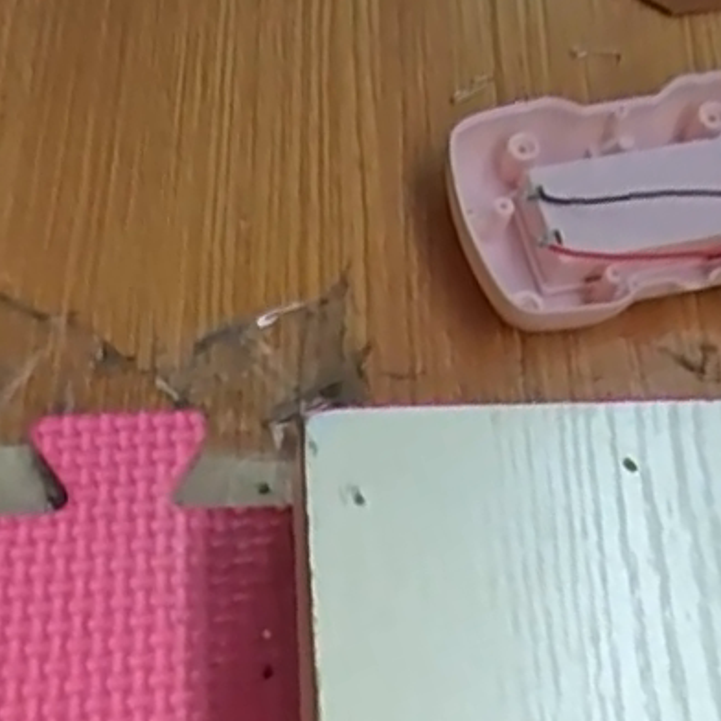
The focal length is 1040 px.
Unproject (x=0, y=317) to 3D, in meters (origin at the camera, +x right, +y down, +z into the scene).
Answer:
(-0.081, -0.010, 0.229)

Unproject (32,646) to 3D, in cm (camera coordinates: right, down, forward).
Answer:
(-6.1, 5.3, 19.2)

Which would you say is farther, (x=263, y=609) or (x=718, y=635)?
(x=263, y=609)

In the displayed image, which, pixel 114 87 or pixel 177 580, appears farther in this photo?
pixel 114 87

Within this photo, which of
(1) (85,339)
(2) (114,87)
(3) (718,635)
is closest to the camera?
(3) (718,635)

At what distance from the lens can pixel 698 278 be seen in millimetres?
231

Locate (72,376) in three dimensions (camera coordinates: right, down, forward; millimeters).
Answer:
(-64, 3, 227)

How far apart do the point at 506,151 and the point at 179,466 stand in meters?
0.107

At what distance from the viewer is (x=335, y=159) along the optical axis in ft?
0.837

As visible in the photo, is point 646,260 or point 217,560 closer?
point 217,560

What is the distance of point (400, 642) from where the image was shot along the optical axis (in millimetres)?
155

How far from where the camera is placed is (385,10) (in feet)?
0.907

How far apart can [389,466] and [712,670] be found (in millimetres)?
56

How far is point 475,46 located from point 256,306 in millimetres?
95

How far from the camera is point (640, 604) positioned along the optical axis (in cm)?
16.2

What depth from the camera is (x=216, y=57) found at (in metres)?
0.265

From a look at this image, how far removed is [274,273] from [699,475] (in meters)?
0.109

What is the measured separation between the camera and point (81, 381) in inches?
8.92

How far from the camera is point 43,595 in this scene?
195mm

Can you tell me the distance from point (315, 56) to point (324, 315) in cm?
7.6

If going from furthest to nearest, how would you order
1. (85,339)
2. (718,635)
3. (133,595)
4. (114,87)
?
(114,87), (85,339), (133,595), (718,635)

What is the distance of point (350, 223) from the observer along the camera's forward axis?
9.75 inches

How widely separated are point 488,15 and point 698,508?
159 mm
